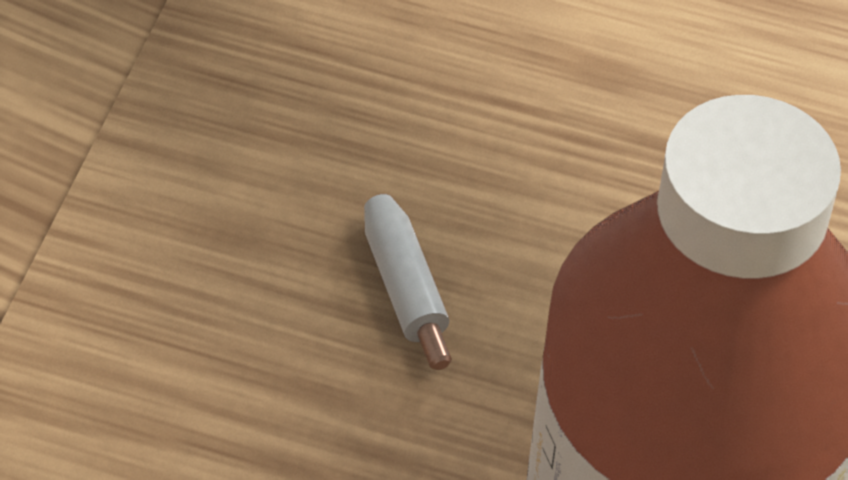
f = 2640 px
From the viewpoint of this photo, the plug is 62 centimeters away.
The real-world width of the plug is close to 1 centimeter.
